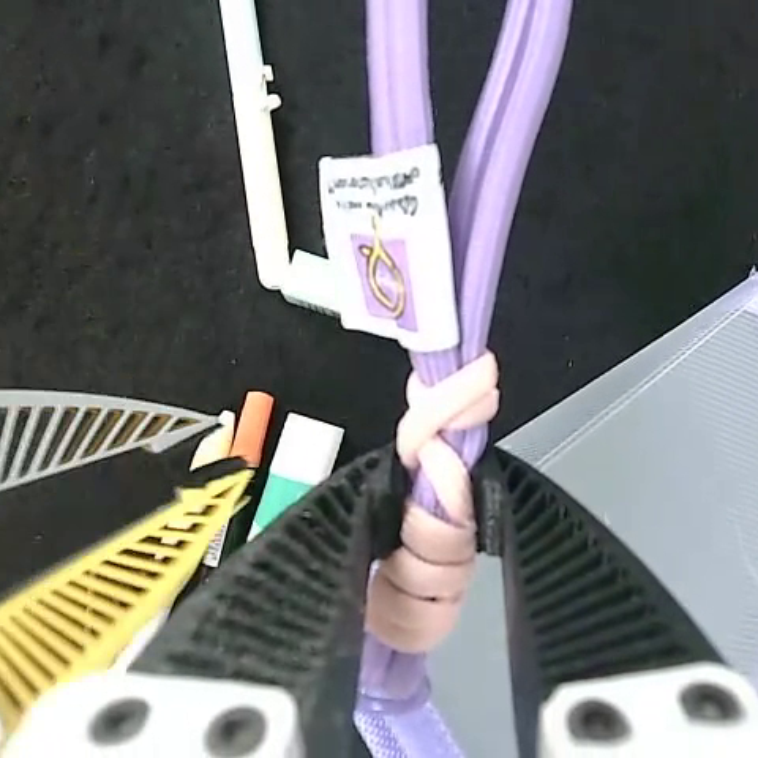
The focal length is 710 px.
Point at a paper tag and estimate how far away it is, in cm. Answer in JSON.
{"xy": [382, 204], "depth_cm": 10.1}
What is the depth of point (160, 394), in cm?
25.3
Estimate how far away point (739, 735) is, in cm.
7.3
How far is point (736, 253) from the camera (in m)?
0.280
